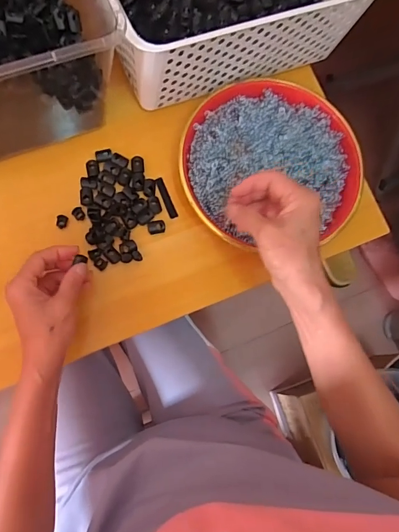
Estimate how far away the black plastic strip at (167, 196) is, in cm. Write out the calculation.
Endpoints: (157, 178), (174, 218)
True size ≈ 5.3 cm
Size in pixels = sqrt((174 - 157)^2 + (218 - 178)^2) = 43 px
Focal length ≈ 380 px
Depth = focal length * true size / size in pixels = 380 * 5.3 / 43 = 46.8 cm
